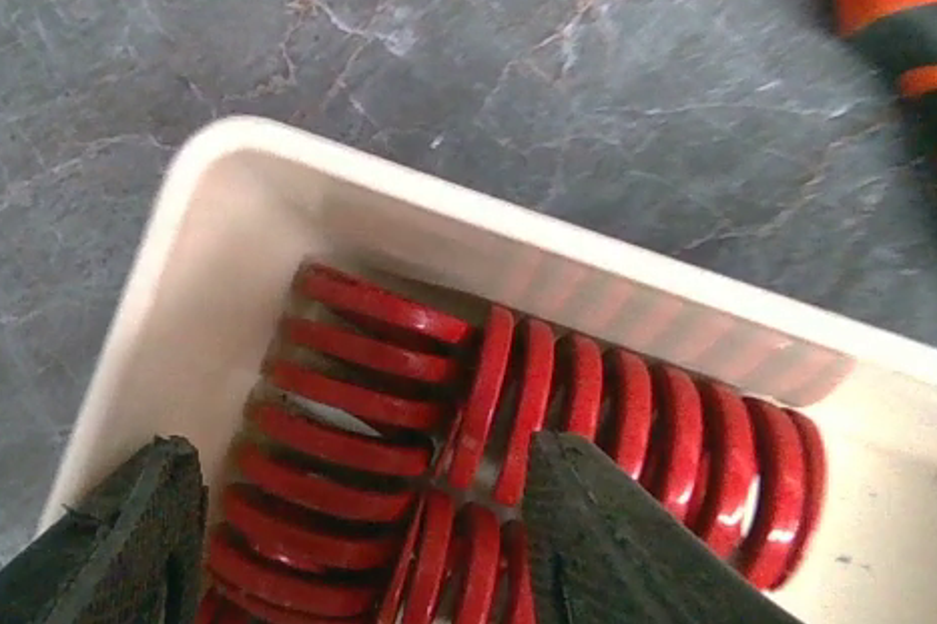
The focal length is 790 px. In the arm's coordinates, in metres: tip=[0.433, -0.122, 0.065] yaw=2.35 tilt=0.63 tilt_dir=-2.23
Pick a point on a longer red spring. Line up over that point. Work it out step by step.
Longer red spring: at (705, 450)
Going straight down, the gripper lands at: (390, 487)
Offset right in the image ≈ 0.047 m
Offset up in the image ≈ 0.005 m
Image right, in the arm's axes = (cos(yaw), sin(yaw)) = (cos(2.35), sin(2.35)) = (-0.703, 0.711)
Image up, in the arm's axes = (-sin(yaw), cos(yaw)) = (-0.711, -0.703)
Move = offset right * image right + offset up * image up = 0.047 * (-0.703, 0.711) + 0.005 * (-0.711, -0.703) = (-0.037, 0.030) m
New position = tip + move = (0.433, -0.122) + (-0.037, 0.030) = (0.396, -0.092) m
Distance to move = sqrt((-0.037)^2 + 0.030^2) = 0.048 m
Lined up already (within 0.02 m)? 0.048 >= 0.02, so no
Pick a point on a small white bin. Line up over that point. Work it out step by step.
Small white bin: at (897, 580)
Going straight down, the gripper lands at: (390, 487)
Offset right in the image ≈ 0.086 m
Offset up in the image ≈ -0.019 m
Image right, in the arm's axes = (cos(yaw), sin(yaw)) = (cos(2.35), sin(2.35)) = (-0.703, 0.711)
Image up, in the arm's axes = (-sin(yaw), cos(yaw)) = (-0.711, -0.703)
Move = offset right * image right + offset up * image up = 0.086 * (-0.703, 0.711) + (-0.019) * (-0.711, -0.703) = (-0.047, 0.075) m
New position = tip + move = (0.433, -0.122) + (-0.047, 0.075) = (0.386, -0.047) m
Distance to move = sqrt((-0.047)^2 + 0.075^2) = 0.089 m
Lined up already (within 0.02 m)? 0.089 >= 0.02, so no
